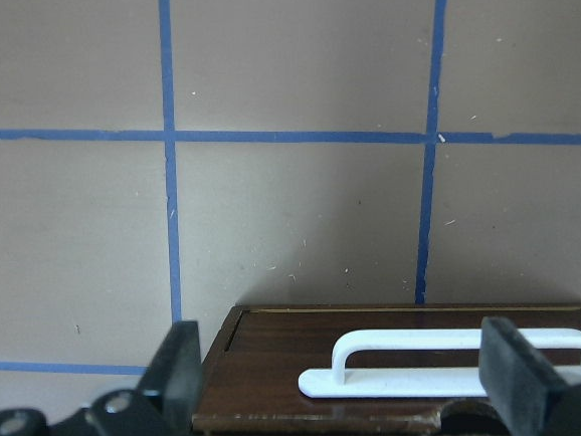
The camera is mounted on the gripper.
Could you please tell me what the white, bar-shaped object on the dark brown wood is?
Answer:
It appears to be a white handle.
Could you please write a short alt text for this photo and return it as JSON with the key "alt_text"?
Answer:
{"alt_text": "A robot gripper above a pale surface marked with blue lines, near a dark brown wooden object with a white handle."}
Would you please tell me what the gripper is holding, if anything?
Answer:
Nothing that can be seen.
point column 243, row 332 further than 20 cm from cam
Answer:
yes
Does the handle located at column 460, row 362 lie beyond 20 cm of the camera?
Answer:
yes
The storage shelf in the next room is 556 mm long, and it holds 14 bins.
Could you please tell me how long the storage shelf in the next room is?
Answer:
556 mm
